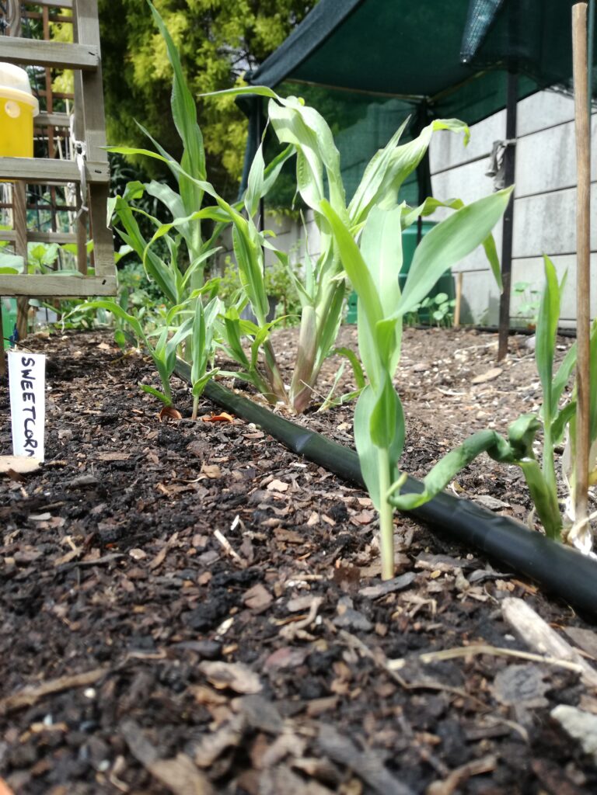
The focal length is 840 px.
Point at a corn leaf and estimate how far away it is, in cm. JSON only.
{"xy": [450, 244], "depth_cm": 38.3}
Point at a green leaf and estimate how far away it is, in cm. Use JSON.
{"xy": [548, 336], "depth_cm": 42.5}
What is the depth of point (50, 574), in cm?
41.8
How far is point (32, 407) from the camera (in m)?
0.543
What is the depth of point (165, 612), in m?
0.392
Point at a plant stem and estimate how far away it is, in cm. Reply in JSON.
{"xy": [385, 518], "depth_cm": 42.1}
